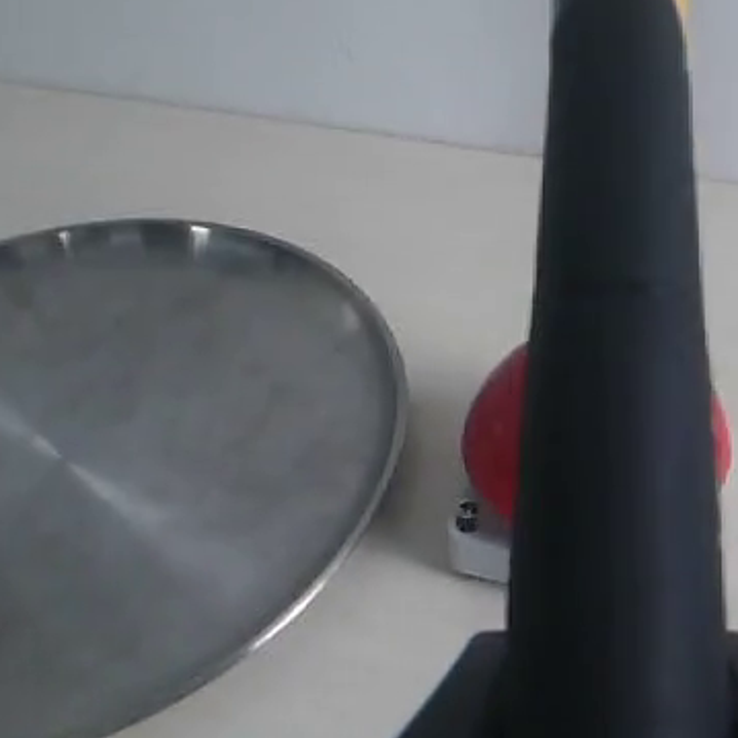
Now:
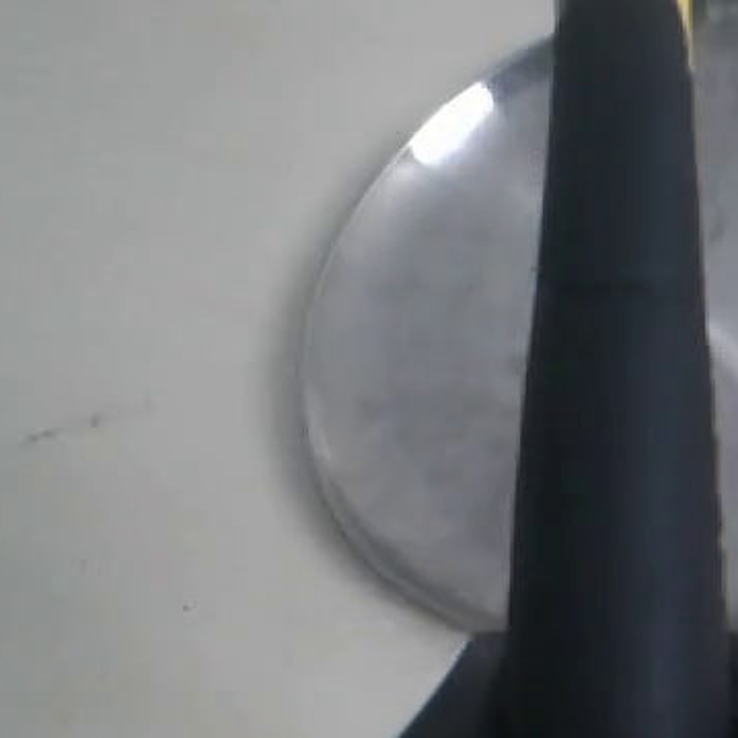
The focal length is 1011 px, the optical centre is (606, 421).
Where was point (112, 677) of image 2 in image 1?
out of view
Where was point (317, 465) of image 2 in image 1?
out of view
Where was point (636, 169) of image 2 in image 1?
moved
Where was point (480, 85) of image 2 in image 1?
out of view
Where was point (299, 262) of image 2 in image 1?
out of view
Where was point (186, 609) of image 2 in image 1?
out of view
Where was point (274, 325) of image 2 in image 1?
out of view
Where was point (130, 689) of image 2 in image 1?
out of view
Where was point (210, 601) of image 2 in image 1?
out of view
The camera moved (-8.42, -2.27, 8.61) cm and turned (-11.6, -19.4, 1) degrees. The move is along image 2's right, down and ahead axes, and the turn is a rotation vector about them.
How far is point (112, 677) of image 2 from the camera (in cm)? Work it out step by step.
Match in image 1: out of view, so can't triangulate
Estimated depth ≈ 33.2 cm
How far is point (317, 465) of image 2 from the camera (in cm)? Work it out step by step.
Match in image 1: out of view, so can't triangulate
Estimated depth ≈ 34.5 cm
